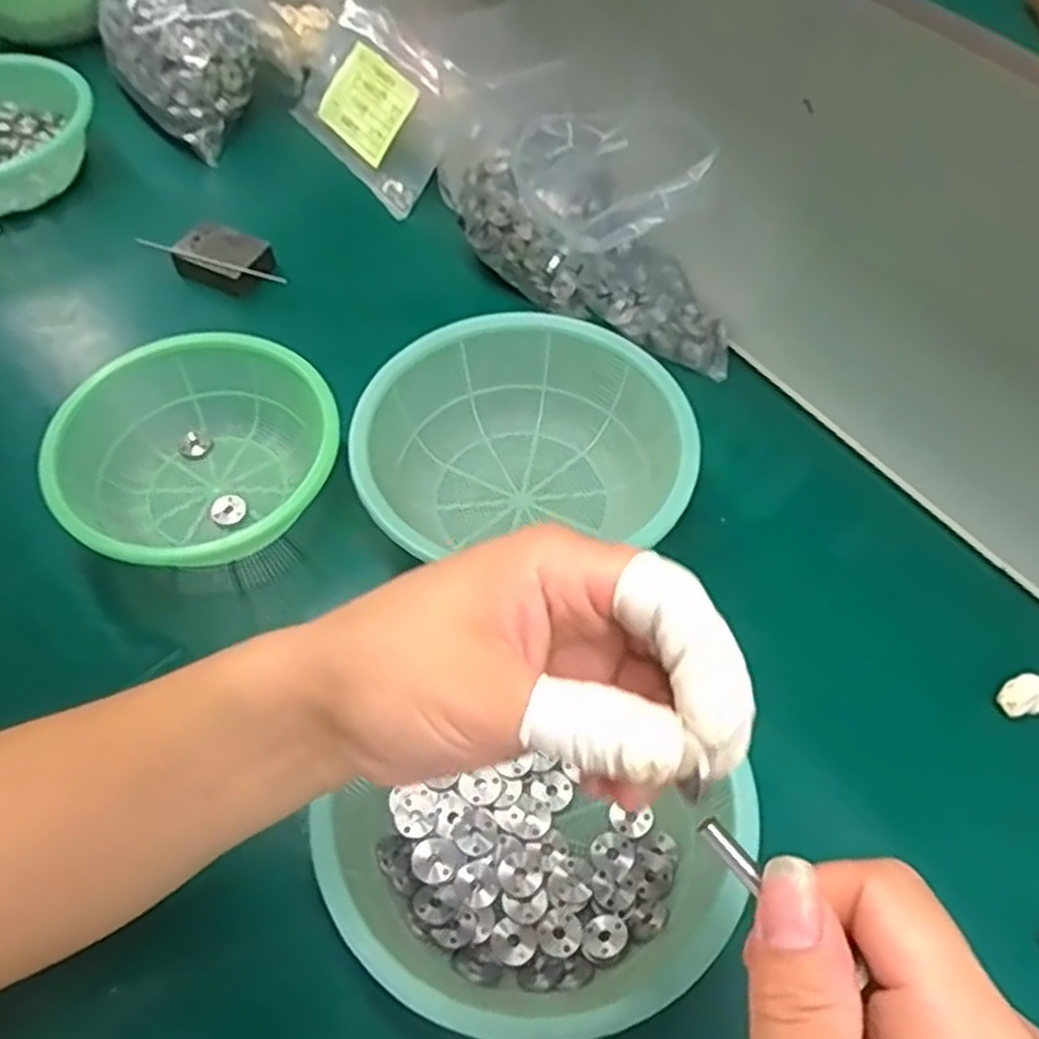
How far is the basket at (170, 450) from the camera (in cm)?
49.3
